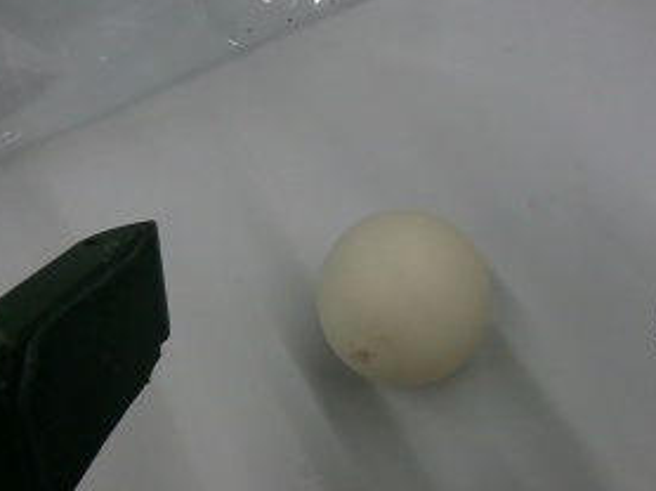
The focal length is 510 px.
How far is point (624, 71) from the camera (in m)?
0.175
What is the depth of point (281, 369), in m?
0.131
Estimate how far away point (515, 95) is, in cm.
17.2
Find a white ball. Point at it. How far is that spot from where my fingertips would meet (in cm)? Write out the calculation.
Where the fingertips would meet: at (410, 237), depth ≈ 11.2 cm
White ball: at (402, 284), depth ≈ 10.2 cm
Forward = object depth - fingertip depth = 10.2 - 11.2 = -1.0 cm
Right of the fingertips ≈ -0.2 cm
Down from the fingertips ≈ 0.9 cm
Straight-line distance = sqrt(forward^2 + right^2 + down^2) = sqrt((-1.0)^2 + (-0.2)^2 + 0.9^2) = 1.4 cm
